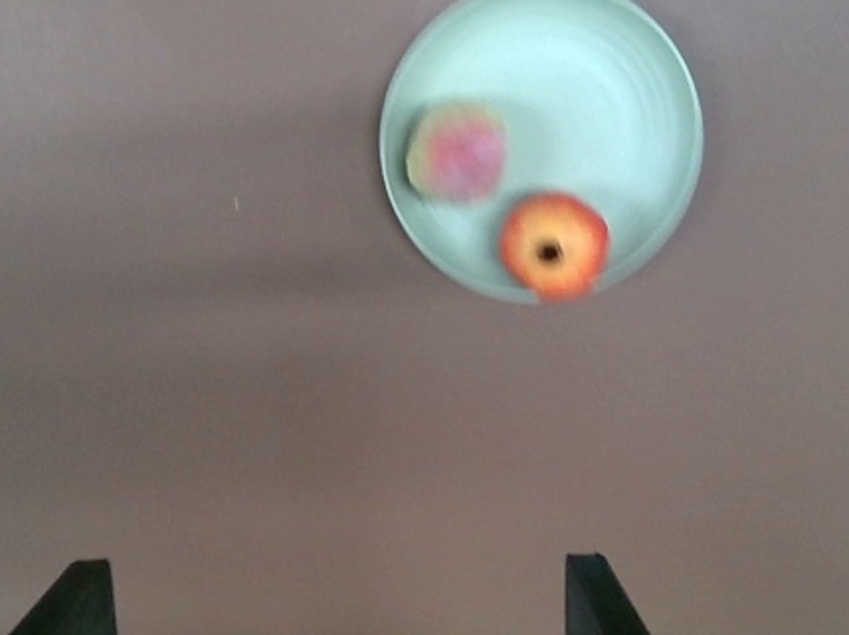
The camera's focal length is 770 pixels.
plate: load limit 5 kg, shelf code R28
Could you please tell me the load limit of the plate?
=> 5 kg
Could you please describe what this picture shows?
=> A round, pale green plate holding two fruit-like objects, one pinkish and yellowish and the other reddish-orange with a dark centre, sits on a plain surface, with two dark gripper fingers at the bottom edge.
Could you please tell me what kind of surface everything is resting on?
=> It is a plain, smooth, brownish-grey surface.
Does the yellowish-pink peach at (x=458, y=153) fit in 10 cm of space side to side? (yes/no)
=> Yes
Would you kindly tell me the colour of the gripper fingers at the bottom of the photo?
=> The gripper fingers are dark, almost black.
